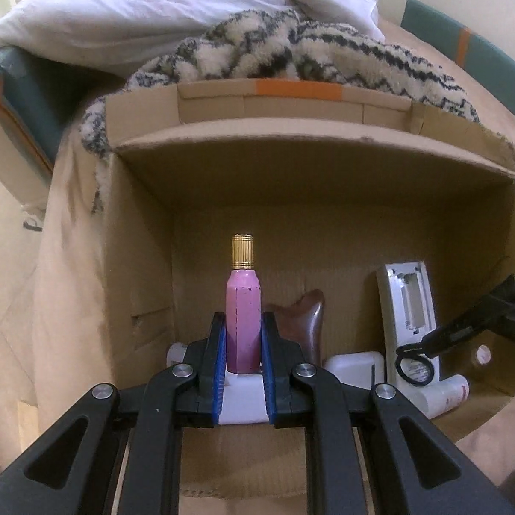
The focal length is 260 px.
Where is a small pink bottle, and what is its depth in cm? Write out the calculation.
Location: (244, 305)
Endpoints: (243, 234), (243, 373)
Apparent size = 373 - 234 = 139 px
Actual size: about 6.3 cm
Depth = focal length * actual size / apparent size = 260 * 6.3 / 139 = 11.8 cm
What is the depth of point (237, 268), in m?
0.119
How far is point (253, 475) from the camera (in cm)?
11.3
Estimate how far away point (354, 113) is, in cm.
26.2
